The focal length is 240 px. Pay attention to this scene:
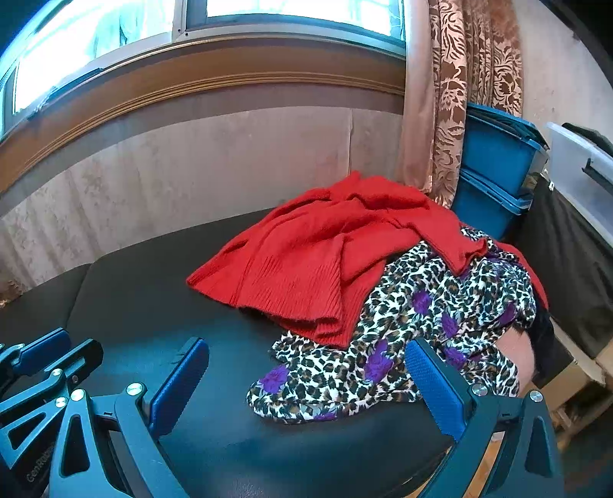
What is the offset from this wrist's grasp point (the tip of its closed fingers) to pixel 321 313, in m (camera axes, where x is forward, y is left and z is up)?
(0.097, -0.013, -0.010)

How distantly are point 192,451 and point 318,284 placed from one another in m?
0.219

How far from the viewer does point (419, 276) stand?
24.8 centimetres

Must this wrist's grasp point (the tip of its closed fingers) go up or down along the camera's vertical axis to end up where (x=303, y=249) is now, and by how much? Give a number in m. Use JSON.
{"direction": "up", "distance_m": 0.057}

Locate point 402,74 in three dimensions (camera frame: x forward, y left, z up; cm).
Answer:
(43.6, -25.6, 51.2)

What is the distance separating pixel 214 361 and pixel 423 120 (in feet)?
2.175

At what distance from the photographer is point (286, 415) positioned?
0.179 metres

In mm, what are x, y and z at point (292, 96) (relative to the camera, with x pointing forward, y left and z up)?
(425, 30, 377)

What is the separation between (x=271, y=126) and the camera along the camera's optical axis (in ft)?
1.497

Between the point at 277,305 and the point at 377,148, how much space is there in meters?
0.546

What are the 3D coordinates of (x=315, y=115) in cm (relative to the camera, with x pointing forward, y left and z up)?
(47.1, -2.2, 35.1)

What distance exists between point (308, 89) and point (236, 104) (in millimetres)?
164

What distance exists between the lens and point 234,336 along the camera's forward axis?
261mm

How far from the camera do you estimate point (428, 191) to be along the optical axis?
55.9 centimetres

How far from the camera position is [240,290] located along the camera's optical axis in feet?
0.948

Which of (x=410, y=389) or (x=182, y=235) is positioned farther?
(x=182, y=235)

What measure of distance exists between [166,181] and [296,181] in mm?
316

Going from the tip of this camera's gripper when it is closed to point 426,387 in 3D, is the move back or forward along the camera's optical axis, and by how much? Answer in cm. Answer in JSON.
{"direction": "back", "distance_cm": 4.8}

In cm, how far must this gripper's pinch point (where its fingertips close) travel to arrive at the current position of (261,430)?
13.1

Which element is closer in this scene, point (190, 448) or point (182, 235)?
point (190, 448)

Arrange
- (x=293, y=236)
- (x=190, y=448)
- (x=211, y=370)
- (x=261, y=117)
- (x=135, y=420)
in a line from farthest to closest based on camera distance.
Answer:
(x=261, y=117)
(x=293, y=236)
(x=211, y=370)
(x=190, y=448)
(x=135, y=420)

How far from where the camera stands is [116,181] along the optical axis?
1.252 ft

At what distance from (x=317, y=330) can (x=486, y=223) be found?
591 mm

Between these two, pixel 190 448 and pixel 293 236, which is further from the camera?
pixel 293 236

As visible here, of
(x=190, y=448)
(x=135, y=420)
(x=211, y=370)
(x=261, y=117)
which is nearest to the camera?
(x=135, y=420)

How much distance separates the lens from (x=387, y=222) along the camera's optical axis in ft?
1.139

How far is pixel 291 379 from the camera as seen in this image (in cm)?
19.7
